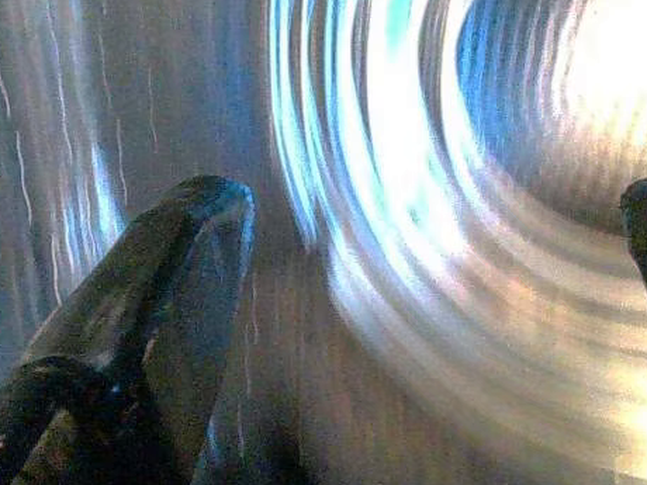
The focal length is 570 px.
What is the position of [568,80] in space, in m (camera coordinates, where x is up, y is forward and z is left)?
(0.125, 0.421, -0.189)

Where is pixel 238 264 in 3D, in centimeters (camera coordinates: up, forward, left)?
(-0.3, 8.9, 1.3)

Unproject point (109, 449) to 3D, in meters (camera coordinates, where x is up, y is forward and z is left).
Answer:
(-0.021, 0.059, 0.021)

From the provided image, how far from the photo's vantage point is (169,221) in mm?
73

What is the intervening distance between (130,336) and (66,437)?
0.43 inches

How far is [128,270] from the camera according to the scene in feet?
0.223

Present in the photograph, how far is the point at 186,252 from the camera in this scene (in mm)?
68

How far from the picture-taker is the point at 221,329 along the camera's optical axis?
8.4cm

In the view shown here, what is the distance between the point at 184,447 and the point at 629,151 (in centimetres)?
43.5

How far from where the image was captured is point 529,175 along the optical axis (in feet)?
1.483

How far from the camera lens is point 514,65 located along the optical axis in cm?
43.3

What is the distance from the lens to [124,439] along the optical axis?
0.061 meters

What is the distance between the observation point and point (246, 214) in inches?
3.76

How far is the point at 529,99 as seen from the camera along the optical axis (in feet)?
1.429
